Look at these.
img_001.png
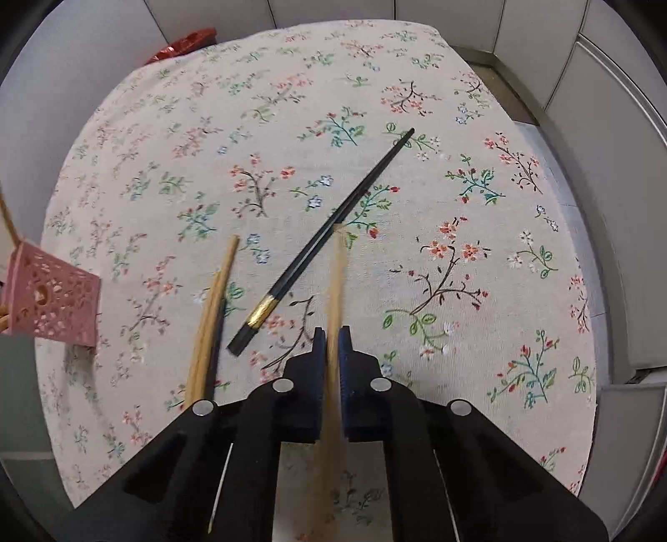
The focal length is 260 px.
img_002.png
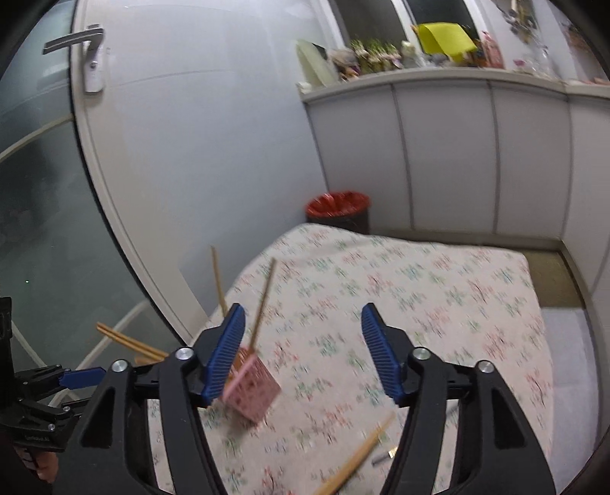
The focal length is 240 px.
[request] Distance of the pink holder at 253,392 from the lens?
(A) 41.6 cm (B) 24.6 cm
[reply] B
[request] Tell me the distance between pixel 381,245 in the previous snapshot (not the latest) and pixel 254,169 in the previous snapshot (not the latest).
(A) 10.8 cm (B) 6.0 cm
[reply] A
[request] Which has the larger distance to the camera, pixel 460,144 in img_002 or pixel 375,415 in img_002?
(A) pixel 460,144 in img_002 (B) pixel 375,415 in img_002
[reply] A
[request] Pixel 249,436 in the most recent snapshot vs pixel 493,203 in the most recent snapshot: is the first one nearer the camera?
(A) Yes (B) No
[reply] A
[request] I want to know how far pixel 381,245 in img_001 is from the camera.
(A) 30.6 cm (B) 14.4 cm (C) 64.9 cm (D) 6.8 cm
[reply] B
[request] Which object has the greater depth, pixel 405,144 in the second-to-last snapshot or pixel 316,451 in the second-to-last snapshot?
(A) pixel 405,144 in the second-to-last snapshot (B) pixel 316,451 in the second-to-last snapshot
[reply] A
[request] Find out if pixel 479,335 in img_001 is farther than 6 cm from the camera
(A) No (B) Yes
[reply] B
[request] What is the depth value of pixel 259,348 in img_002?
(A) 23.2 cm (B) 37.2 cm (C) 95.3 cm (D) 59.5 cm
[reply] B
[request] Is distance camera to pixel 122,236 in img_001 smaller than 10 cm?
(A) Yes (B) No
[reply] B
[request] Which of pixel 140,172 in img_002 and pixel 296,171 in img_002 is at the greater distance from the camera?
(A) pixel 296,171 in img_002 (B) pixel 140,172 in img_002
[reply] A
